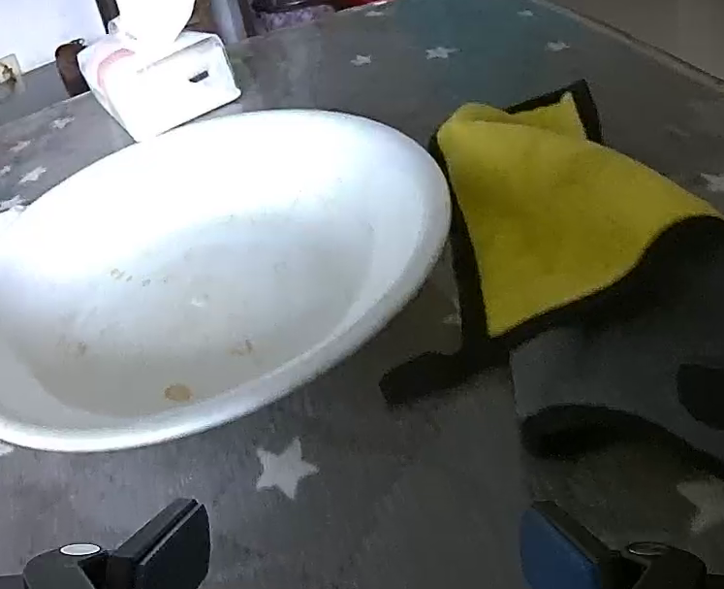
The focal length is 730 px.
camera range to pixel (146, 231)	382 mm
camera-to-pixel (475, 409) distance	260 mm
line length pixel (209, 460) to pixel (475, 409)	100 mm
